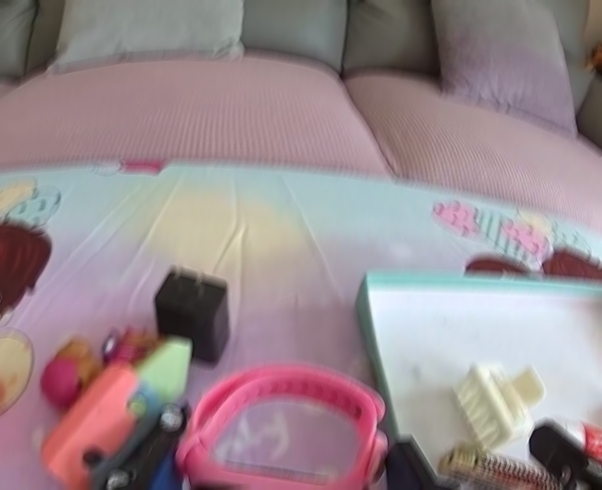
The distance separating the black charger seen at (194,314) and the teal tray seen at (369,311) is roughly 10.7 cm.
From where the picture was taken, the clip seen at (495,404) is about 20.5 cm away.
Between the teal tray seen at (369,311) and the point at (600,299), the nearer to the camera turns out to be the teal tray seen at (369,311).
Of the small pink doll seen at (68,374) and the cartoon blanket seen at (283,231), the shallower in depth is the small pink doll.
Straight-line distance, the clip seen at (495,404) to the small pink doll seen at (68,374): 24.3 cm.
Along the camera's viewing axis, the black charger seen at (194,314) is 21.5 cm out.
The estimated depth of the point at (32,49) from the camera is 80.0 cm.
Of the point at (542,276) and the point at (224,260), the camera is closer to the point at (224,260).
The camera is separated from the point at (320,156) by 50.1 cm.
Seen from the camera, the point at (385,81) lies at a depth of 85.7 cm.
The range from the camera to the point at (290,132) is 52.2 cm.
